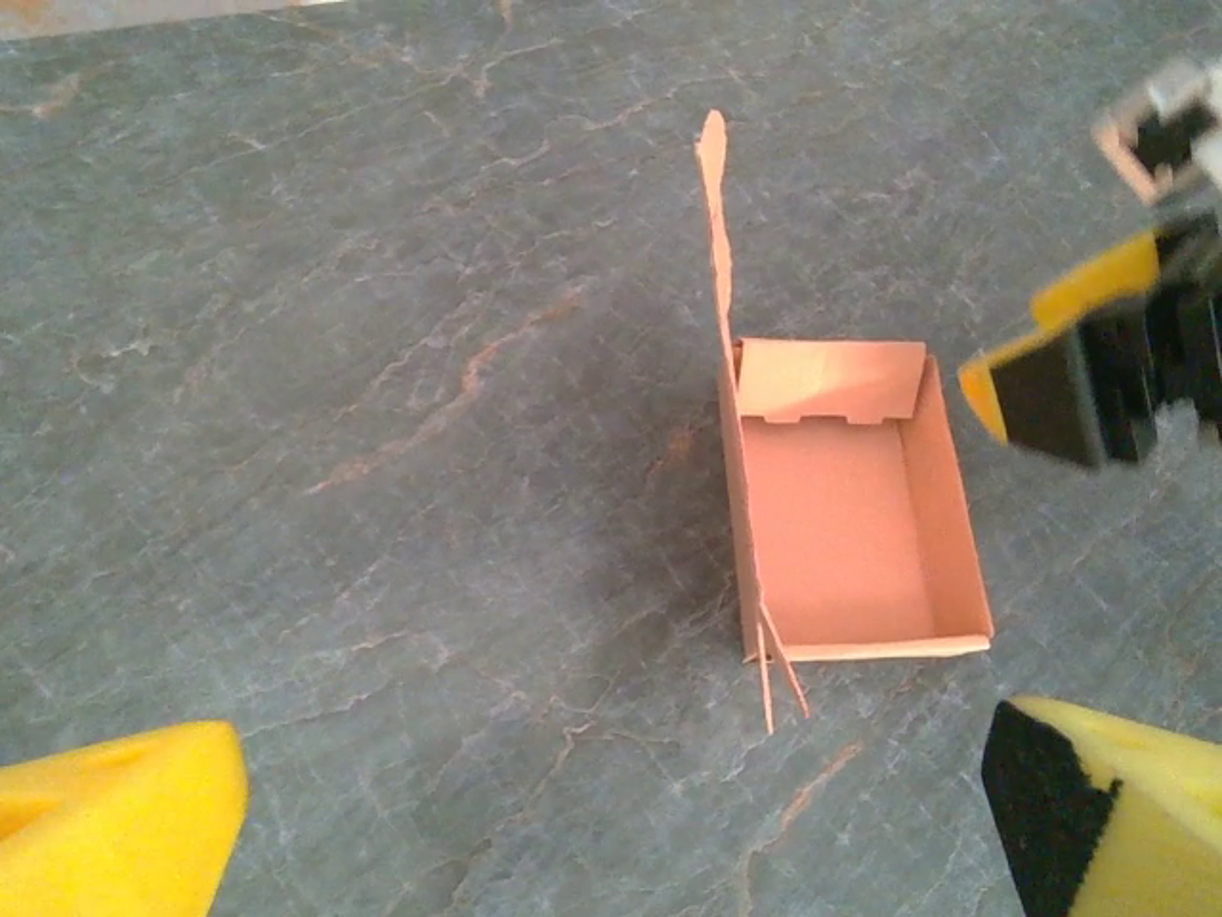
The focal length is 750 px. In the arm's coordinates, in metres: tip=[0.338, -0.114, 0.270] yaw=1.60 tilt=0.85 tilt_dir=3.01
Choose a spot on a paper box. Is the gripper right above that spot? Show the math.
Paper box: pixel (854, 545)
Going straight down, the gripper lands at: (516, 758)
Offset right in the picture ≈ 0.168 m
Offset up in the picture ≈ 0.101 m
Picture right, in the arm's axes = (cos(yaw), sin(yaw)) = (cos(1.60), sin(1.60)) = (-0.029, 1.000)
Picture up, in the arm's axes = (-sin(yaw), cos(yaw)) = (-1.000, -0.029)
Move = offset right × picture right + offset up × picture up = 0.168 × (-0.029, 1.000) + 0.101 × (-1.000, -0.029) = (-0.106, 0.165) m
New position = tip + move = (0.338, -0.114) + (-0.106, 0.165) = (0.232, 0.051) m
Length of the move = √((-0.106)² + 0.165²) = 0.196 m
Lined up (within 0.02 m)? 0.196 ≥ 0.02, so no
